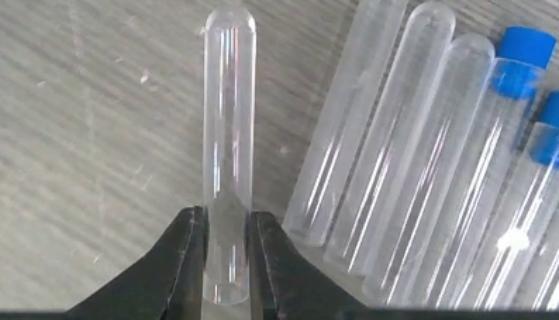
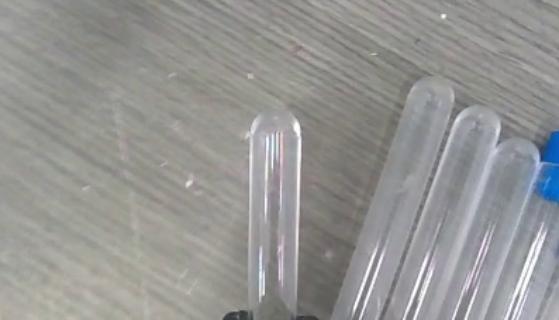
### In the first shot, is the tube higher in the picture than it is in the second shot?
Yes

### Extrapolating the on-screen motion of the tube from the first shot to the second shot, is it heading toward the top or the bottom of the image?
The bottom

